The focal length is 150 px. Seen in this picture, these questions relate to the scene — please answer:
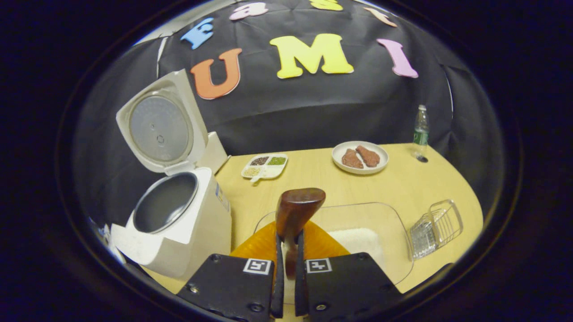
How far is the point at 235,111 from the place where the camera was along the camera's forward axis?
633 mm

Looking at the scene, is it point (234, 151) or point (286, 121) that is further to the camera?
point (234, 151)

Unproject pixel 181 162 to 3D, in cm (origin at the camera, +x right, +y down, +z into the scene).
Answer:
(-25.0, -0.5, 26.9)

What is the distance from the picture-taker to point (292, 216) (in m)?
0.084

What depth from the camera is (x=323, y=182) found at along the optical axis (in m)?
0.402

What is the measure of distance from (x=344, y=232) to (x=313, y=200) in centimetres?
23.0

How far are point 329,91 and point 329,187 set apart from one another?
0.479 metres

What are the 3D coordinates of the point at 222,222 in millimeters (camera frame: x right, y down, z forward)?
(-124, 124, 231)

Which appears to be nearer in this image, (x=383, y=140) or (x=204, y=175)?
(x=204, y=175)

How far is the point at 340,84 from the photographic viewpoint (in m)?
0.521

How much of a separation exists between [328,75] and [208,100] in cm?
61.6

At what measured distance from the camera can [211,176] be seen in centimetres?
24.5

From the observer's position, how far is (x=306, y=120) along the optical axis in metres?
0.625

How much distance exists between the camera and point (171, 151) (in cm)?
25.3

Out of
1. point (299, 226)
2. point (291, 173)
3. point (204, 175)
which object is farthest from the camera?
point (291, 173)

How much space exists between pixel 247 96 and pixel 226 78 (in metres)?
0.175

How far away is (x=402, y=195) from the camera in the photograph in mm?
276

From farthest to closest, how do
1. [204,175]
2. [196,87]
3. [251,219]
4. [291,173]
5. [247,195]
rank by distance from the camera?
[196,87] → [291,173] → [247,195] → [251,219] → [204,175]

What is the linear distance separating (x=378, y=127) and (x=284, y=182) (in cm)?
54.9

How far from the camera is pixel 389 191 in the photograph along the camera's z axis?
0.304 m

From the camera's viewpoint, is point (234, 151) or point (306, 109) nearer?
point (306, 109)

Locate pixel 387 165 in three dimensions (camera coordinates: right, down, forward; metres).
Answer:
(0.336, 0.004, 0.403)

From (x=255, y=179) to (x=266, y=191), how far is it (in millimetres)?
72
